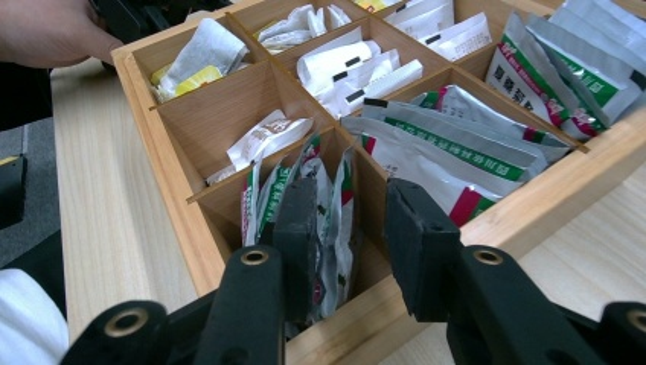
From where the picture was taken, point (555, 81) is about 0.14 m away.
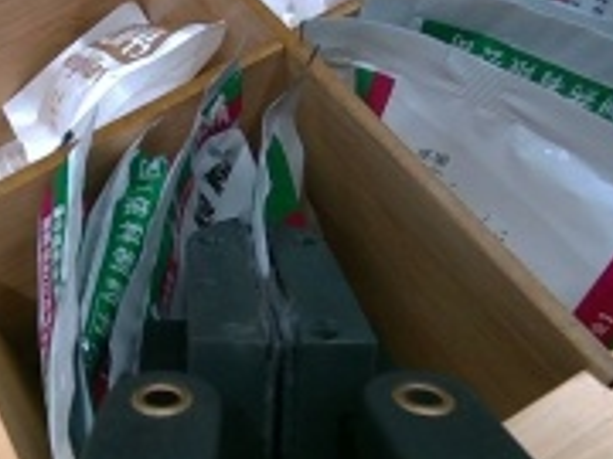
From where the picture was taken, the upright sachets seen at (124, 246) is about 0.10 m away.
